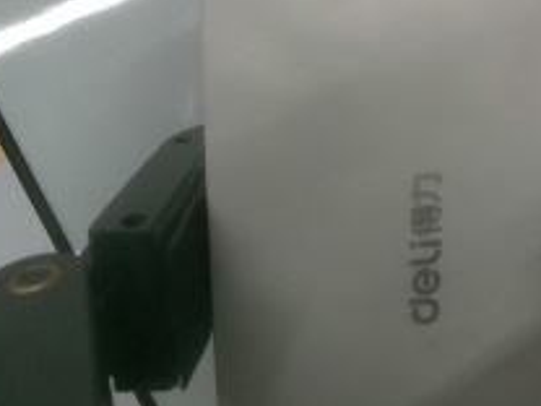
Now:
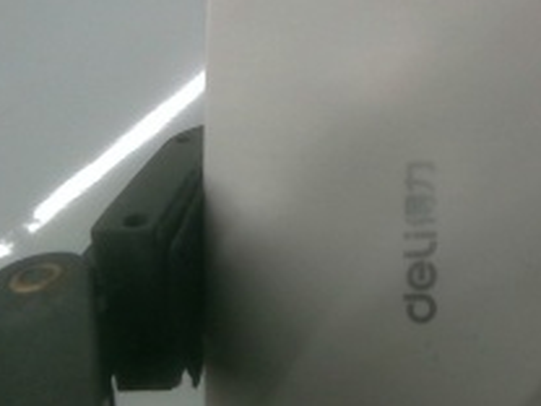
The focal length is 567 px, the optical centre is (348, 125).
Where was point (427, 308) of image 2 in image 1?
moved
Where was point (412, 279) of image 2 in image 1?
moved
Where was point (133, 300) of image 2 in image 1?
on the gripper
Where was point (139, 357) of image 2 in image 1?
on the gripper
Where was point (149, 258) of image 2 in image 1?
on the gripper
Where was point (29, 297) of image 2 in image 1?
on the gripper
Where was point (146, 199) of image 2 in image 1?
on the gripper
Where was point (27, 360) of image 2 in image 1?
on the gripper
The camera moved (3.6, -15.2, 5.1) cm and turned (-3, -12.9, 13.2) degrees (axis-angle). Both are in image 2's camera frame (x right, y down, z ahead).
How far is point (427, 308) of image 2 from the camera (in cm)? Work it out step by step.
Same point in image 1: it moved, so can't triangulate
Estimated depth ≈ 8.2 cm
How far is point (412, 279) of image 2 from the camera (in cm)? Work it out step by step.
Same point in image 1: it moved, so can't triangulate
Estimated depth ≈ 8.2 cm
